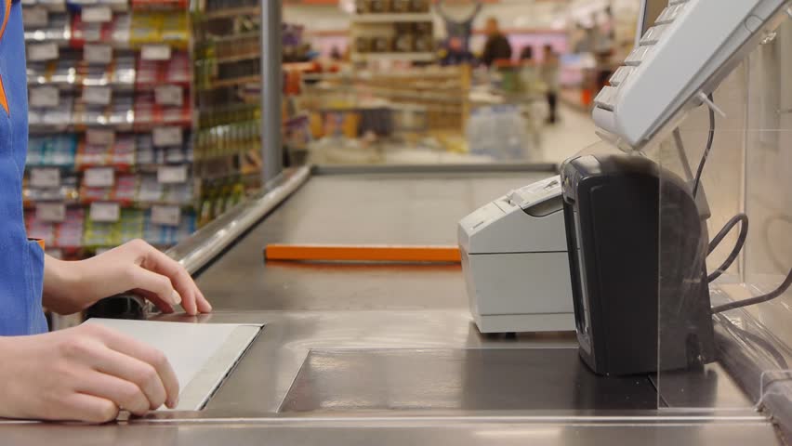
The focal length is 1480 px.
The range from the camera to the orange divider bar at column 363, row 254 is 204.7 centimeters.
